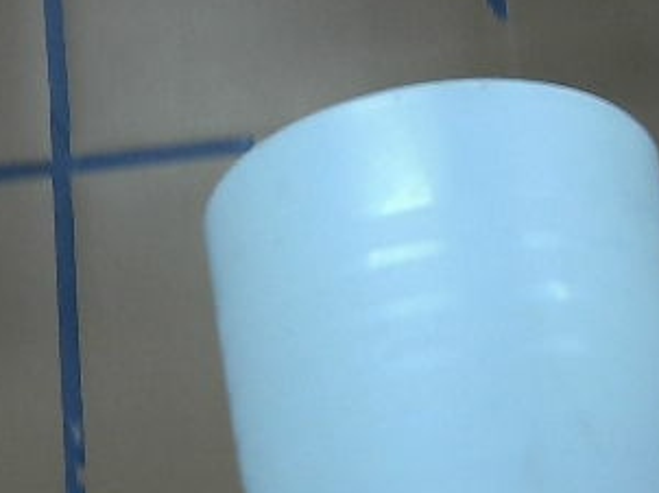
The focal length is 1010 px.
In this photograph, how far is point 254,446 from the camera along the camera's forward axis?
0.138 metres

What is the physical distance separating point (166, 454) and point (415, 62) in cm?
23.8

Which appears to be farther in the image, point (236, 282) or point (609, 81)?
point (609, 81)

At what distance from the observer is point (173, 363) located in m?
0.520

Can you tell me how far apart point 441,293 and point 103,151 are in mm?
445

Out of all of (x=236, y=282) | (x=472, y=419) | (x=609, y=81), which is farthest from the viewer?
(x=609, y=81)

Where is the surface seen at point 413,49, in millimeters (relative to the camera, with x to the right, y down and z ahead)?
(45, -105, 537)

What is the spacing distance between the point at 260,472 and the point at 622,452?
0.047m

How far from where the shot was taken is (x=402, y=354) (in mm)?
123

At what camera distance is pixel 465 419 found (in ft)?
0.395

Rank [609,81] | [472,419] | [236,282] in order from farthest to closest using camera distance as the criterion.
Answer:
[609,81] → [236,282] → [472,419]

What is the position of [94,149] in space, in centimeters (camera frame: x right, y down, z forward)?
(-12.3, -5.1, 54.5)

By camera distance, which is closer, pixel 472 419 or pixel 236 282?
pixel 472 419

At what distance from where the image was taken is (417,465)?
0.121m

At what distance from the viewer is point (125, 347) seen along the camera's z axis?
524 millimetres

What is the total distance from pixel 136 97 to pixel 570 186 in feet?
1.466

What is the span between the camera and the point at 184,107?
545mm

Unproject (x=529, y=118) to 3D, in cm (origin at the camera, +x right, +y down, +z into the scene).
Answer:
(2.6, -1.6, 12.9)

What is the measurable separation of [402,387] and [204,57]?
449mm

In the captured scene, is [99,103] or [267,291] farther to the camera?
[99,103]

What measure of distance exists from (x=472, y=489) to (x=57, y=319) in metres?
0.439

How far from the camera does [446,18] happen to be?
539mm

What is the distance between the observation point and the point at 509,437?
12.0cm
